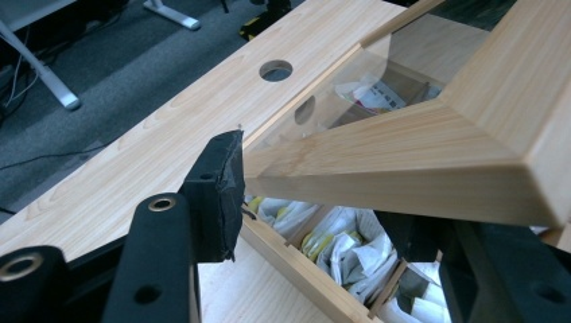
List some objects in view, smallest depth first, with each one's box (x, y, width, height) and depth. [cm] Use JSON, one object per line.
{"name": "white packet", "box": [423, 283, 24, 25], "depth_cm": 20.0}
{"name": "white packet", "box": [349, 252, 48, 52], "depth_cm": 20.1}
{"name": "white packet", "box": [408, 261, 34, 24], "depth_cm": 20.7}
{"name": "white packet", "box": [343, 233, 49, 51], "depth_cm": 20.7}
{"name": "white packet", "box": [316, 231, 44, 54], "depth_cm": 22.2}
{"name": "white packet", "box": [356, 209, 29, 33], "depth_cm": 23.8}
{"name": "white packet", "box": [302, 206, 55, 54], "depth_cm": 23.9}
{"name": "white packet", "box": [273, 202, 46, 38], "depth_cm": 25.0}
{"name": "white packet", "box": [256, 207, 20, 19], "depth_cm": 25.7}
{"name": "white packet", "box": [259, 198, 33, 20], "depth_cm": 25.7}
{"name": "white packet", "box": [335, 73, 72, 40], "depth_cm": 30.6}
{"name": "white metal desk leg", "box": [0, 20, 81, 90], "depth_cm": 144.5}

